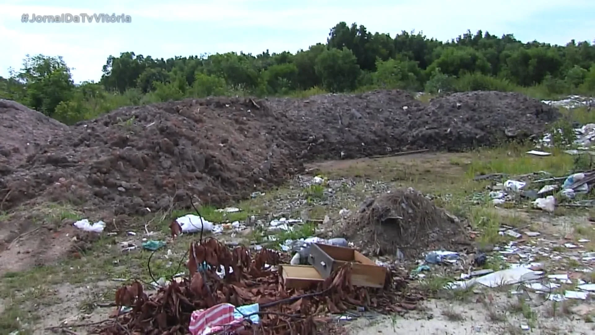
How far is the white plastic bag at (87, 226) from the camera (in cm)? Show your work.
Edge pixels: (73, 223), (105, 227)
True size: about 29.2 cm
Size in pixels = sqrt((105 - 73)^2 + (227 - 223)^2) = 32 px
Focal length: about 570 px
Distance = focal length * true size / size in pixels = 570 * 29.2 / 32 = 520.1 cm
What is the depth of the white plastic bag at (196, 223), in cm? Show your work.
Edge pixels: (178, 225), (212, 222)
True size: about 31.9 cm
Size in pixels = sqrt((212 - 178)^2 + (225 - 222)^2) = 34 px
Distance = focal length * true size / size in pixels = 570 * 31.9 / 34 = 534.8 cm
